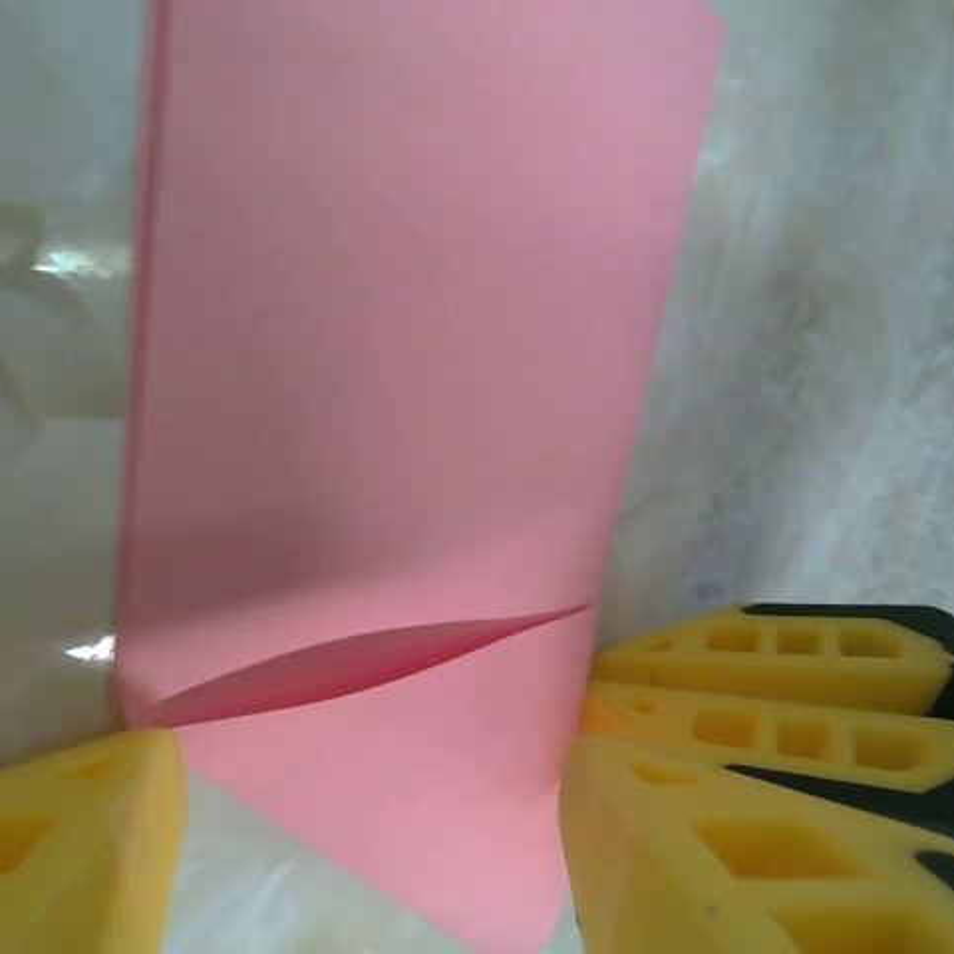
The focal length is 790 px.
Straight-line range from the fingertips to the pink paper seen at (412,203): 0.070 metres.
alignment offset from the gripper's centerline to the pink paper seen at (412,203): Right by 0.005 metres, up by 0.061 metres.
